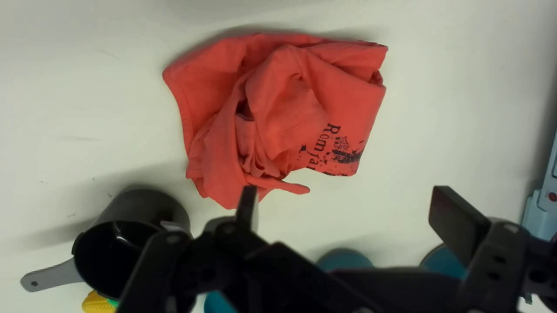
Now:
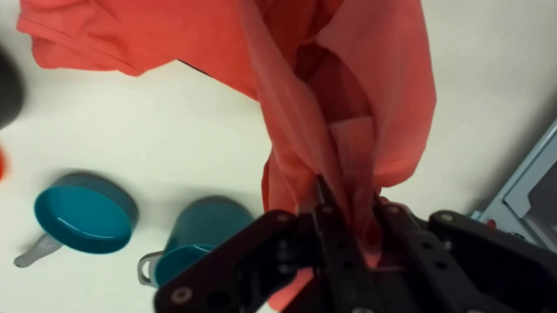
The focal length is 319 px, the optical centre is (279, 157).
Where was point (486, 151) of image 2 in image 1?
[522, 144]
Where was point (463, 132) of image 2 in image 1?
[501, 137]
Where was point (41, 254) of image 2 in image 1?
out of view
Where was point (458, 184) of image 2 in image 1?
[511, 174]
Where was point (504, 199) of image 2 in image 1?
[552, 174]
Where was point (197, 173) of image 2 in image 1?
[316, 235]
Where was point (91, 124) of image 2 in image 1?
hidden
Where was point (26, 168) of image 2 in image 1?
hidden
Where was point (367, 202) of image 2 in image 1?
on the gripper
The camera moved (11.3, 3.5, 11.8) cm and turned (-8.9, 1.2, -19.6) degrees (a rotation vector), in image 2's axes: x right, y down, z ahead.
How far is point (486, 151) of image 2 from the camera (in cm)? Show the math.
In image 1: (522, 144)
Lens distortion: small
Corrected for the turn = (522, 144) rotated by (8.9, -1.2, 19.6) degrees = (510, 176)
Parallax in y = 176 - 151 = 25 px
Pixels from centre = 176 - 157 = 19 px
Depth = (focal length * move down - pixels from centre * move ahead) / parallax = (319 * 3.5 - 19 * 11.8) / 25 = (1116.5 - 224.2) / 25 = 892.3 / 25 = 35.7 cm
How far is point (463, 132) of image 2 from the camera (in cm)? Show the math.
In image 1: (501, 137)
Lens distortion: small
Corrected for the turn = (501, 137) rotated by (8.9, -1.2, 19.6) degrees = (494, 163)
Parallax in x = 494 - 463 = 31 px
Pixels from centre = 494 - 279 = 215 px
Depth = (focal length * move right - pixels from centre * move ahead) / parallax = (319 * 11.3 - 215 * 11.8) / 31 = (3604.7 - 2537) / 31 = 1067.7 / 31 = 34.4 cm
